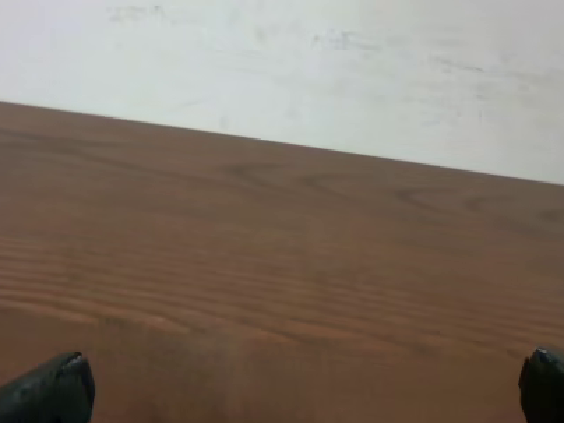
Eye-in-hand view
sensor-to-spot at (392, 331) distance: 343 millimeters
sensor-to-spot at (6, 24) distance: 536 millimeters
sensor-to-spot at (480, 56) distance: 548 millimeters
sensor-to-spot at (219, 81) distance: 569 millimeters
sensor-to-spot at (182, 201) distance: 456 millimeters
